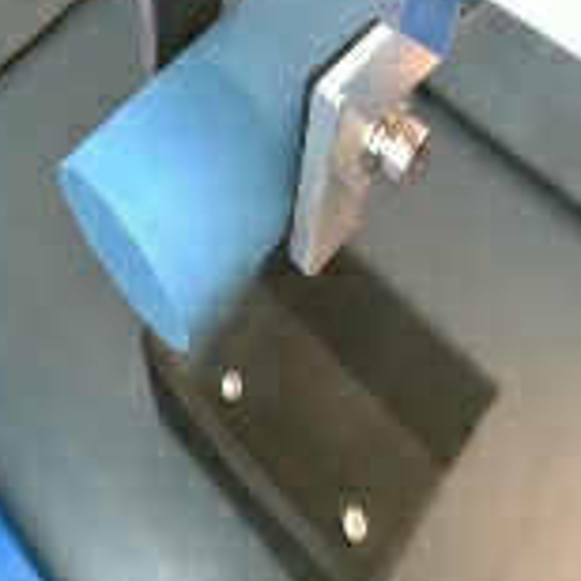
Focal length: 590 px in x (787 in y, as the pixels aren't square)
How much larger is the depth of the spot at x=488, y=243 than that of the spot at x=330, y=299? Give it in inches. Reply in plain English.
About 1.8 in.
How much larger is the depth of the spot at x=175, y=386 than that of the spot at x=156, y=198? Give it in inches. Reply in plain English.
About 4.5 in.
How much larger is the depth of the spot at x=5, y=137 than that of the spot at x=141, y=560? Give it in inches. Reply in plain English.
About 3.2 in.
